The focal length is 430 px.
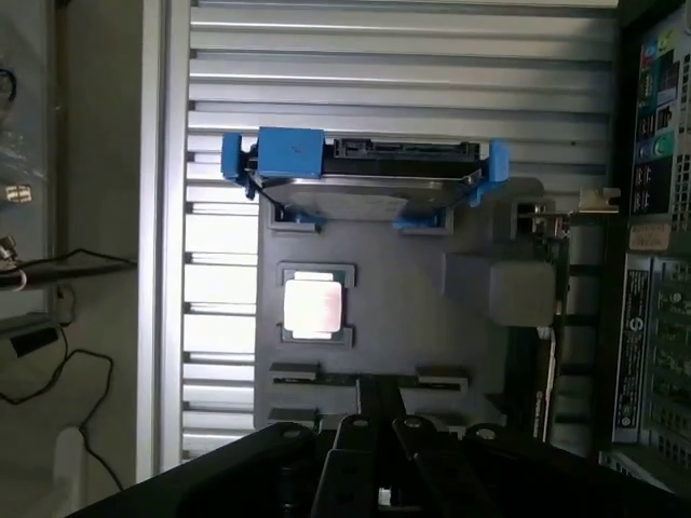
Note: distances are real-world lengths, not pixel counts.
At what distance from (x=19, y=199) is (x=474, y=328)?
1170 millimetres

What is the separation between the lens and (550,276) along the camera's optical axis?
18.6 cm

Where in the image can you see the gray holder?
[464,291]

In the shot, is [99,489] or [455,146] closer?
[455,146]

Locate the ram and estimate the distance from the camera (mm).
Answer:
(340, 379), 325 mm

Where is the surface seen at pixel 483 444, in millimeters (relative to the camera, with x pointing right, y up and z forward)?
(32, -42, 97)

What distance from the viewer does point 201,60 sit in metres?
0.329

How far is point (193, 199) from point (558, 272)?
0.265 metres

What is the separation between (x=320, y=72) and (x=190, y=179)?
130 mm

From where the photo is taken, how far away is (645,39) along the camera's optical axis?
295 mm

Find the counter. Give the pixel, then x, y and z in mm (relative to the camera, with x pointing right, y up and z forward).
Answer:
(324, 65), at (-16, 153, 325)

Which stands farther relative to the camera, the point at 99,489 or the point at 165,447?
the point at 99,489

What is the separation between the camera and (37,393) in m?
1.200

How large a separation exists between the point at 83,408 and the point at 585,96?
1385 millimetres

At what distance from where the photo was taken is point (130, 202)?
3.791ft

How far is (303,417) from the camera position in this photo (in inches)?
12.34

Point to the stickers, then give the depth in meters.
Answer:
(628,378), 0.311 meters

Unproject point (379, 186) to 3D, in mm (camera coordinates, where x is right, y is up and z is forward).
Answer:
(15, 33, 179)

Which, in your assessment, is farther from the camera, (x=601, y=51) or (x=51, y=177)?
(x=51, y=177)

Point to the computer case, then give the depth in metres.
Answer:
(660,324), 0.299 metres

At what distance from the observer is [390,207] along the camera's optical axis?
246 millimetres

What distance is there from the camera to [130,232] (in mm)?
1159
